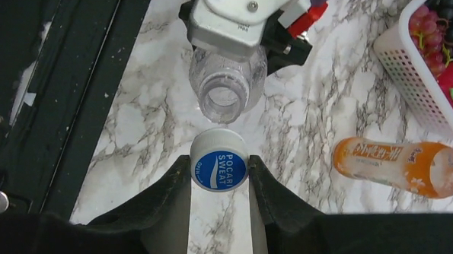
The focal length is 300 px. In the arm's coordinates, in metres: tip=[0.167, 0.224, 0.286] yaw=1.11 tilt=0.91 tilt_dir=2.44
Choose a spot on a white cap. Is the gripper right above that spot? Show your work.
White cap: at (218, 149)
Where the gripper would land: (221, 163)
Offset right in the picture ≈ -0.004 m
Offset up in the picture ≈ 0.007 m
Picture right, in the arm's axes = (cos(yaw), sin(yaw)) = (cos(1.11), sin(1.11)) = (0.445, 0.896)
Picture up, in the arm's axes = (-sin(yaw), cos(yaw)) = (-0.896, 0.445)
Move = offset right × picture right + offset up × picture up = -0.004 × (0.445, 0.896) + 0.007 × (-0.896, 0.445) = (-0.008, 0.000) m
New position = tip + move = (0.167, 0.224) + (-0.008, 0.000) = (0.159, 0.224) m
Distance to move = √((-0.008)² + 0.000²) = 0.008 m
Lined up (within 0.02 m)? 0.008 < 0.02, so yes
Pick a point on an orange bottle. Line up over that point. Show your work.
Orange bottle: at (430, 169)
Where the gripper would land: (221, 163)
Offset right in the picture ≈ 0.254 m
Offset up in the picture ≈ -0.030 m
Picture right, in the arm's axes = (cos(yaw), sin(yaw)) = (cos(1.11), sin(1.11)) = (0.445, 0.896)
Picture up, in the arm's axes = (-sin(yaw), cos(yaw)) = (-0.896, 0.445)
Move = offset right × picture right + offset up × picture up = 0.254 × (0.445, 0.896) + (-0.030) × (-0.896, 0.445) = (0.140, 0.214) m
New position = tip + move = (0.167, 0.224) + (0.140, 0.214) = (0.307, 0.438) m
Distance to move = √(0.140² + 0.214²) = 0.256 m
Lined up before the move (within 0.02 m)? 0.256 ≥ 0.02, so no
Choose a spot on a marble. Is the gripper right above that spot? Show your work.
Marble: at (336, 97)
Where the gripper would land: (221, 163)
Offset right in the picture ≈ 0.268 m
Offset up in the picture ≈ 0.064 m
Picture right, in the arm's axes = (cos(yaw), sin(yaw)) = (cos(1.11), sin(1.11)) = (0.445, 0.896)
Picture up, in the arm's axes = (-sin(yaw), cos(yaw)) = (-0.896, 0.445)
Move = offset right × picture right + offset up × picture up = 0.268 × (0.445, 0.896) + 0.064 × (-0.896, 0.445) = (0.062, 0.269) m
New position = tip + move = (0.167, 0.224) + (0.062, 0.269) = (0.229, 0.493) m
Distance to move = √(0.062² + 0.269²) = 0.276 m
Lined up (within 0.02 m)? 0.276 ≥ 0.02, so no
